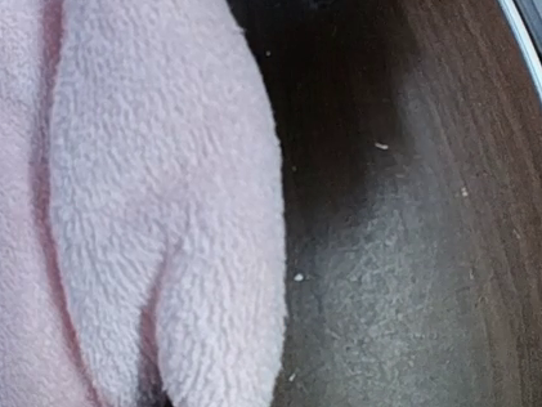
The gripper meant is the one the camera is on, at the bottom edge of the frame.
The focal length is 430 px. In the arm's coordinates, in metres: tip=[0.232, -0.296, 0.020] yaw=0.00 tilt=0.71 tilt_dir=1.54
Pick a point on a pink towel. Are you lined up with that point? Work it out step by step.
Pink towel: pixel (37, 236)
Going straight down, the gripper lands at: (218, 402)
Error right in the image ~ -0.046 m
Error up in the image ~ 0.039 m
Image right, in the arm's axes = (cos(yaw), sin(yaw)) = (cos(0.00), sin(0.00)) = (1.000, 0.000)
Image up, in the arm's axes = (-sin(yaw), cos(yaw)) = (0.000, 1.000)
Move = error right * image right + error up * image up = -0.046 * (1.000, 0.000) + 0.039 * (0.000, 1.000) = (-0.046, 0.039) m
New position = tip + move = (0.232, -0.296) + (-0.046, 0.039) = (0.186, -0.257) m
Distance to move = sqrt((-0.046)**2 + 0.039**2) = 0.060 m
Lined up (within 0.02 m)? 0.060 >= 0.02, so no
